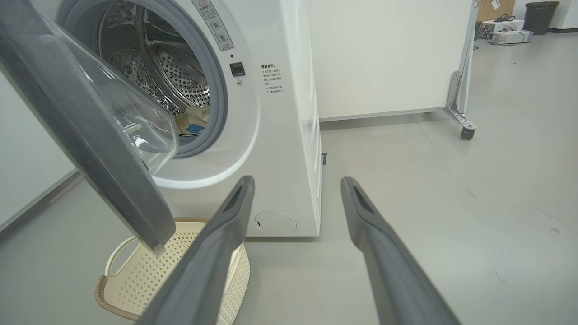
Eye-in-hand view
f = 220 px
Question: Quick one: depth of the grey seal at <221, 108>?
Answer: 38.5 cm

Question: Estimate the distance that separates the spot at <357, 121> and the clothes at <194, 123>.
Answer: 78.0 cm

Question: Looking at this photo, is the spot at <297, 142> farther from the camera than the clothes at <194, 123>? Return a boolean.
Answer: false

Question: What's the z-distance of the spot at <334, 60> from the camera?
Answer: 85.5 cm

Question: How far from the camera would you say the spot at <497, 234> is?
Answer: 51.0 cm

Question: I'd like the distance from the camera to the spot at <357, 121>.
Answer: 109.8 cm

Question: Ranking the spot at <466, 252> and the spot at <252, 51> by distance from the camera, which comes out farther?
Answer: the spot at <466, 252>

Question: Say the depth of the spot at <388, 85>.
Answer: 89.8 cm

